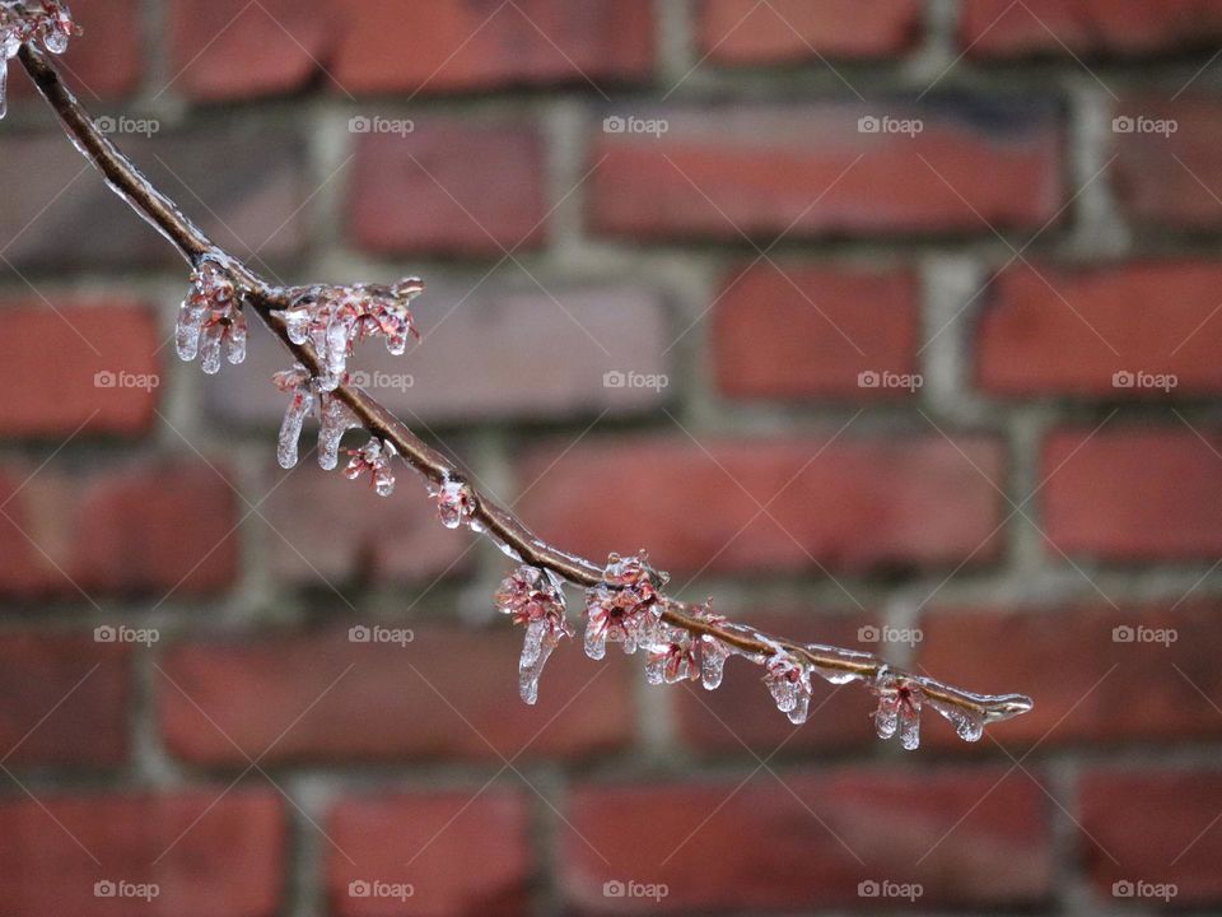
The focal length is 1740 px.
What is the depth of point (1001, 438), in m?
0.71
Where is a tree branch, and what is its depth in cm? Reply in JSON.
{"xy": [447, 471], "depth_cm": 41.4}
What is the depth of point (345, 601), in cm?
71.6
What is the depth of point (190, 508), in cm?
72.2
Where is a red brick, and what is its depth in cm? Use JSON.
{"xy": [750, 474], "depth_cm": 70.8}
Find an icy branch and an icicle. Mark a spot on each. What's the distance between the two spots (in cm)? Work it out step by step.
Icy branch: at (458, 499), depth ≈ 41.4 cm
Icicle: at (537, 620), depth ≈ 42.3 cm
Gap across the image ≈ 3.5 cm
Depth gap = 42.3 - 41.4 = 0.9 cm
Total distance = √(gap across the image² + depth gap²) = √(3.5² + 0.9²) = 3.6 cm
